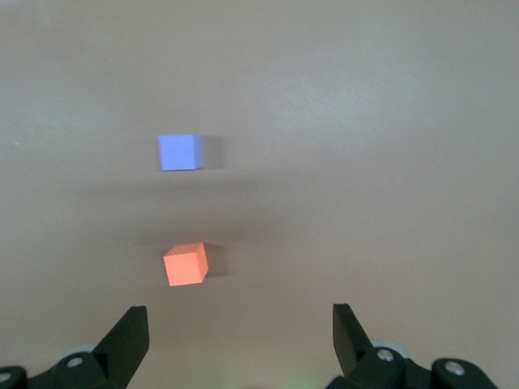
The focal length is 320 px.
Query: Is a gripper opening of 40 mm wide enough to fit around the orange block at x=184, y=261? True or false?
Result: False.
Query: From what you can see on screen, is the blue block at x=181, y=151 up or down from the orange block at x=184, y=261?
Result: Up.
Query: Considering only horizontal position, should the blue block at x=181, y=151 be moved right or left to be centred in the frame?
Result: Right.
